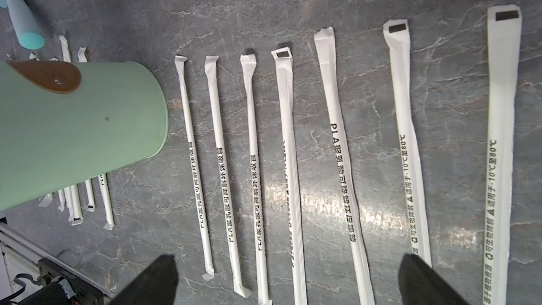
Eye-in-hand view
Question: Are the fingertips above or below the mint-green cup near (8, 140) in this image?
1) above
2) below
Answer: 2)

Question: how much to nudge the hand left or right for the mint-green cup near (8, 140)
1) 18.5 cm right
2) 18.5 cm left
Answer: 2)

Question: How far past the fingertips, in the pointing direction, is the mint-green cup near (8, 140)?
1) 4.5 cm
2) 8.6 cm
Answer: 2)

